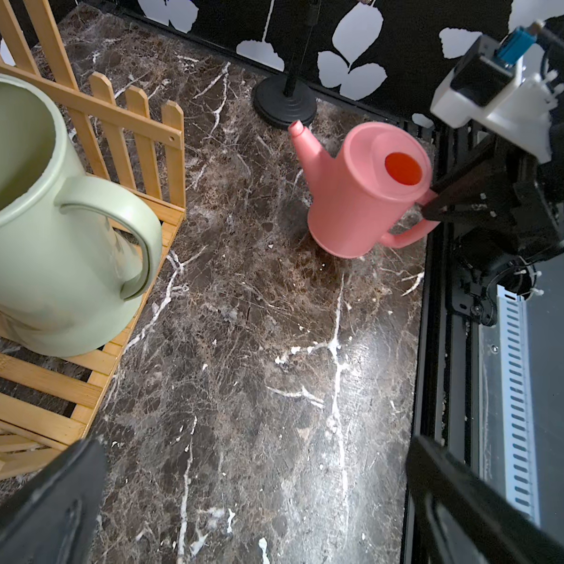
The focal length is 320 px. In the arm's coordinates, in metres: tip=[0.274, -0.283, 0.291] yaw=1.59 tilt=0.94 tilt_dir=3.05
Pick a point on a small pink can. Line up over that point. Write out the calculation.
Small pink can: pixel (362, 191)
Where the gripper would land: (218, 443)
Gap right in the picture ~ 0.121 m
Gap up in the picture ~ 0.199 m
Picture right, in the arm's axes = (cos(yaw), sin(yaw)) = (cos(1.59), sin(1.59)) = (-0.019, 1.000)
Picture up, in the arm's axes = (-sin(yaw), cos(yaw)) = (-1.000, -0.019)
Move = gap right * picture right + gap up * picture up = 0.121 * (-0.019, 1.000) + 0.199 * (-1.000, -0.019) = (-0.201, 0.117) m
Target = tip + move = (0.274, -0.283) + (-0.201, 0.117) = (0.073, -0.166) m
Distance to move = sqrt((-0.201)**2 + 0.117**2) = 0.233 m
Lined up to begin with (within 0.02 m)? 0.233 >= 0.02, so no
